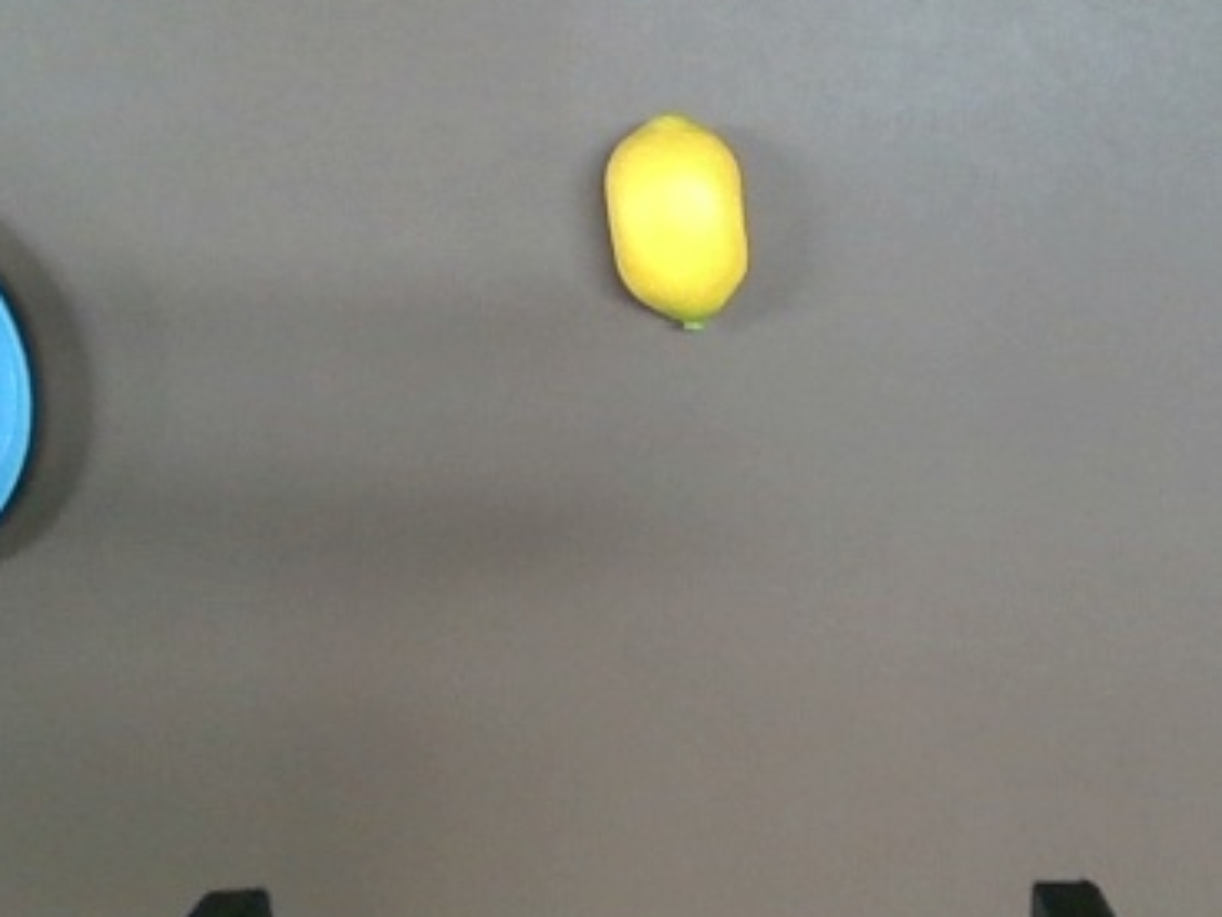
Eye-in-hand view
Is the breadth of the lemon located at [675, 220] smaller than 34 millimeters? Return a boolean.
False

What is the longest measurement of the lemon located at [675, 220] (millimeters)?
89 millimeters

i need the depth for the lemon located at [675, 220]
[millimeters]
524 millimeters

